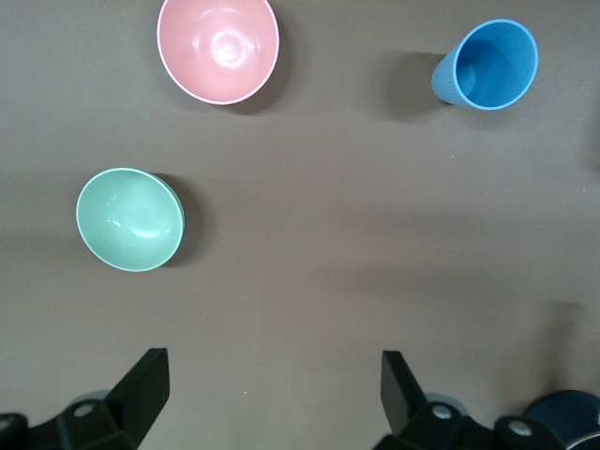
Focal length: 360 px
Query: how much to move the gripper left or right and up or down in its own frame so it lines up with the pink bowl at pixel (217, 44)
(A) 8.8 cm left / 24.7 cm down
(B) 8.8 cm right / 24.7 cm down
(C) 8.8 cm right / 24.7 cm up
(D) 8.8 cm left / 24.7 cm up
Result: (D)
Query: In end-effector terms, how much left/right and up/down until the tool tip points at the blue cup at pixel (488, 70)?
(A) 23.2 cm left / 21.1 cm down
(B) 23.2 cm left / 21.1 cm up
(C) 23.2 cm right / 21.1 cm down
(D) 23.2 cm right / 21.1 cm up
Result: (D)
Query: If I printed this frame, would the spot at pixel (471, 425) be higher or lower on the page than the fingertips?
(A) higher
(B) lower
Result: (B)
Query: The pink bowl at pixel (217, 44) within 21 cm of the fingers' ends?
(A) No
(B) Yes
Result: (A)
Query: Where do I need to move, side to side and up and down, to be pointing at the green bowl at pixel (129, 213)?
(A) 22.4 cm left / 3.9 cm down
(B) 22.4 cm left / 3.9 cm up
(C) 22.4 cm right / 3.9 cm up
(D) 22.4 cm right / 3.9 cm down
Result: (B)
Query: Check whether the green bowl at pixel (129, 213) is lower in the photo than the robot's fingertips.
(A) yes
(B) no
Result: (B)
